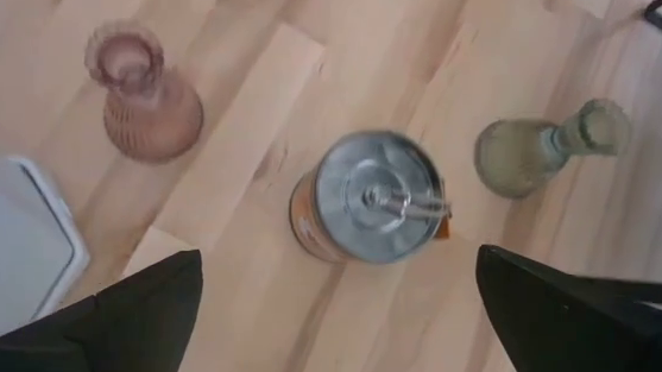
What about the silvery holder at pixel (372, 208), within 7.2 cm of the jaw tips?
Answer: no
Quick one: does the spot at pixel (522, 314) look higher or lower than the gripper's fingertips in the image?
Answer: lower
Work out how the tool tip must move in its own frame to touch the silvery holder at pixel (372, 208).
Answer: 2.6 cm right, 2.6 cm down, 10.3 cm forward
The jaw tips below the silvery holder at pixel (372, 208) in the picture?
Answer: yes
